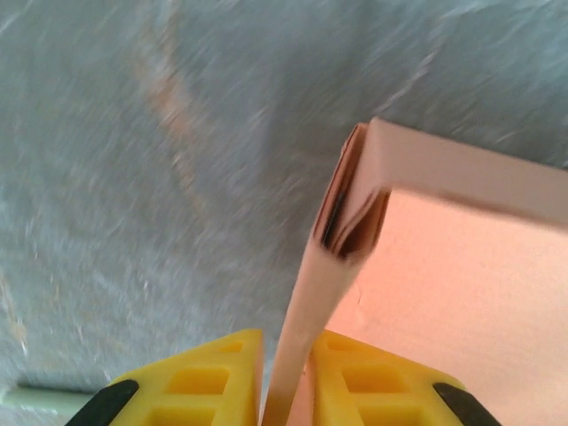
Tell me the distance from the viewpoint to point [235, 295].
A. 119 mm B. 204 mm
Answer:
A.
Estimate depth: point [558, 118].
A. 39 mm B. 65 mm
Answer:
B.
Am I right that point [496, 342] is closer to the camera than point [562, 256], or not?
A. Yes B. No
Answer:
B.
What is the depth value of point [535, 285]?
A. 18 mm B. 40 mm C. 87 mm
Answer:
C.
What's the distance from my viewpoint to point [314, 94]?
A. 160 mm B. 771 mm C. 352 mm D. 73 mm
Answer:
D.
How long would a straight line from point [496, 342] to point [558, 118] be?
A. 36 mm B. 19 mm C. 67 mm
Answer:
C.
